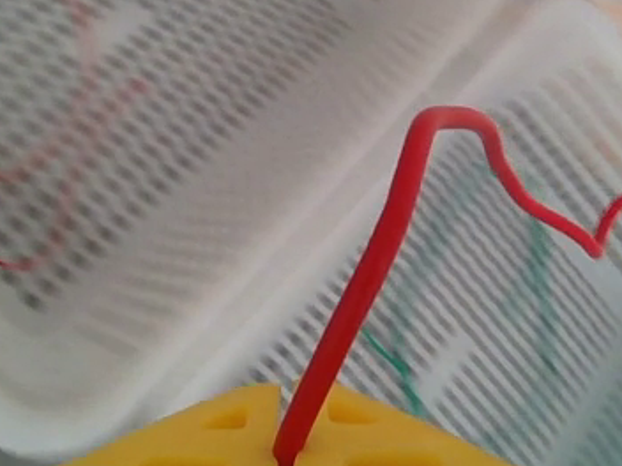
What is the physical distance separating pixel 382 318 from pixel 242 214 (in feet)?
0.458

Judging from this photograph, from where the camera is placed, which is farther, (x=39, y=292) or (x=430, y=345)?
(x=430, y=345)

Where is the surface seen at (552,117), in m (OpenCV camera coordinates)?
(0.151, -0.073, 0.437)

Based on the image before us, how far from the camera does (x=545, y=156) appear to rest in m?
0.458

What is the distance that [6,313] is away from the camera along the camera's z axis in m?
0.322

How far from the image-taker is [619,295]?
1.604 ft

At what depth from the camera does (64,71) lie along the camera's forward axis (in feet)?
1.149

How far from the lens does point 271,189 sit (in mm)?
309

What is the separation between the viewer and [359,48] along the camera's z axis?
1.350 ft

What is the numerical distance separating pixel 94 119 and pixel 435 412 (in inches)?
9.92

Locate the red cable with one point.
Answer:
(377, 249)

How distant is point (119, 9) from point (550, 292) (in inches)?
12.72

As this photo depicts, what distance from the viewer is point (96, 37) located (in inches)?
14.19

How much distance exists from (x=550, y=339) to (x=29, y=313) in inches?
12.49

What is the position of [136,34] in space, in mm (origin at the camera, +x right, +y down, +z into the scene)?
(-96, -110, 370)

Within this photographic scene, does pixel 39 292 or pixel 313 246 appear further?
pixel 39 292

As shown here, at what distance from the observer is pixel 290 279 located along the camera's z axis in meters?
0.279

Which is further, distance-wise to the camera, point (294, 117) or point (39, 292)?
point (294, 117)
